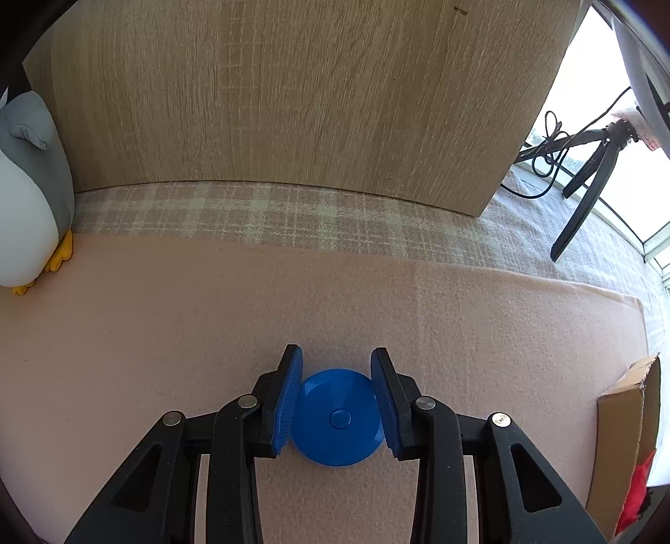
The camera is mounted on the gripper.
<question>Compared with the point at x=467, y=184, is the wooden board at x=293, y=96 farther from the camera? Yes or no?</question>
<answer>No</answer>
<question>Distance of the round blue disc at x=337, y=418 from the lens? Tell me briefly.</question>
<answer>The camera sees the round blue disc at x=337, y=418 at a depth of 4.2 inches.</answer>
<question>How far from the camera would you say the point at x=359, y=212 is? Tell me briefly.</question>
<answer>The depth of the point at x=359, y=212 is 6.9 inches.</answer>
